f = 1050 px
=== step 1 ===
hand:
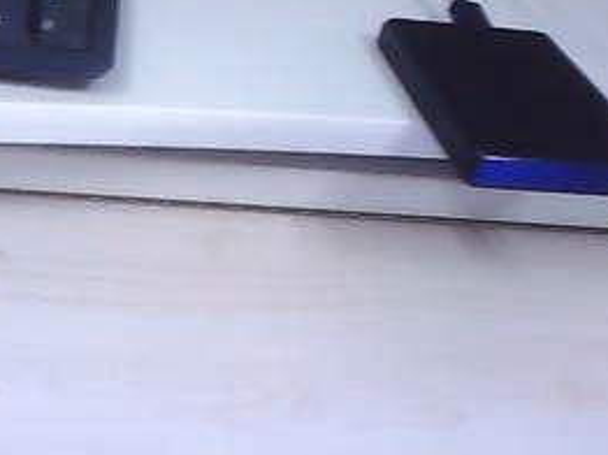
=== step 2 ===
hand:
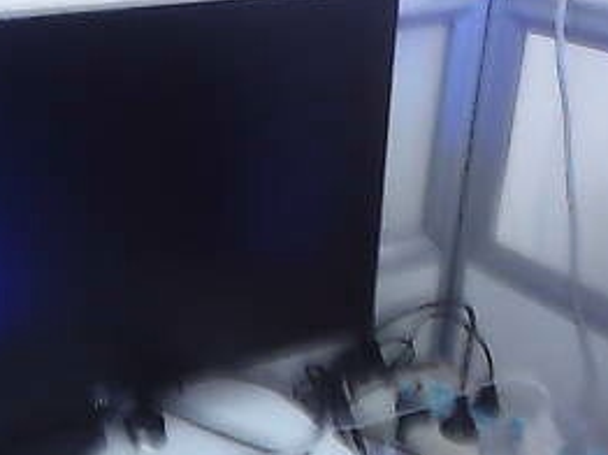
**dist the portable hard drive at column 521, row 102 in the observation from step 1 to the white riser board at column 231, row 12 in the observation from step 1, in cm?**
14.1

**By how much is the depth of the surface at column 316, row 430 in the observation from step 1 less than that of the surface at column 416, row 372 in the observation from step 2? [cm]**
73.5

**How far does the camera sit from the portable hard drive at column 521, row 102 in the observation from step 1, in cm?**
44.3

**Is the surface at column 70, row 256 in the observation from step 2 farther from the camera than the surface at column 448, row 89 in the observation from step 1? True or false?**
True.

